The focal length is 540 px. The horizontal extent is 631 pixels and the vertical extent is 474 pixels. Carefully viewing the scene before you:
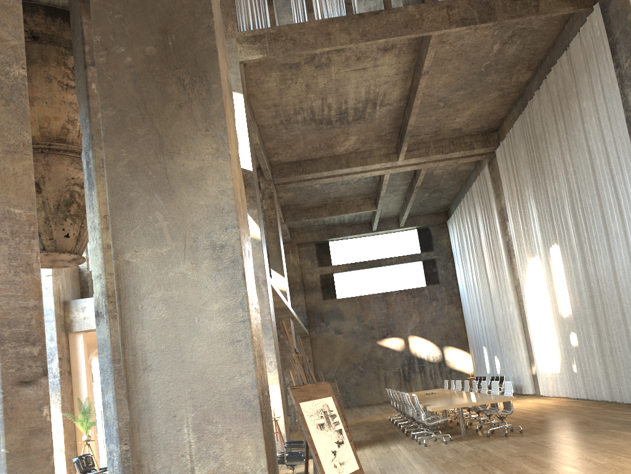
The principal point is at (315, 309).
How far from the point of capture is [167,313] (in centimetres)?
447

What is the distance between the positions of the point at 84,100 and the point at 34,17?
143 cm

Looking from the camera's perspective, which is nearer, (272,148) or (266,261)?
(266,261)

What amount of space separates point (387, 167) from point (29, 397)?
17.8 meters

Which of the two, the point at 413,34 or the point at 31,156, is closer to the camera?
the point at 31,156

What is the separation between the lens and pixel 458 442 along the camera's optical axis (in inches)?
415

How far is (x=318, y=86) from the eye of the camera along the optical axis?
1463cm

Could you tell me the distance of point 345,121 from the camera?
55.4ft

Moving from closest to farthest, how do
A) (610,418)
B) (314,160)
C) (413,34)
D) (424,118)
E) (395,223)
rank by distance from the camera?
1. (610,418)
2. (413,34)
3. (424,118)
4. (314,160)
5. (395,223)

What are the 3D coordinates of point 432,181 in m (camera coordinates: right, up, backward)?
(5.10, 5.57, -23.51)

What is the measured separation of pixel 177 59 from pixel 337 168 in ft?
49.1

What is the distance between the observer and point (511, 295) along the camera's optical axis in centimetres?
1961

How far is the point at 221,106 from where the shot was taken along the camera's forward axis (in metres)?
4.67

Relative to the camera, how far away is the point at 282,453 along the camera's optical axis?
8.73 metres

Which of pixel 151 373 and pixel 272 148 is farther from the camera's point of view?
pixel 272 148

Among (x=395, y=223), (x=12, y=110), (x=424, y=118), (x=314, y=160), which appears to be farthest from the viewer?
(x=395, y=223)

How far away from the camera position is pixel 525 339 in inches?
759

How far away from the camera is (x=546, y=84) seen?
14.5 m

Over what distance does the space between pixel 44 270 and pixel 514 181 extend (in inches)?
558

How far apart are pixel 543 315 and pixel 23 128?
15915 millimetres

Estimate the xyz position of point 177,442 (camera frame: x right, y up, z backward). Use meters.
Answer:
(-1.11, -1.05, -4.33)

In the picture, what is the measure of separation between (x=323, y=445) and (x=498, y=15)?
1143 cm

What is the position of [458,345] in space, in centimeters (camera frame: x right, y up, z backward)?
(733, -182, -2769)
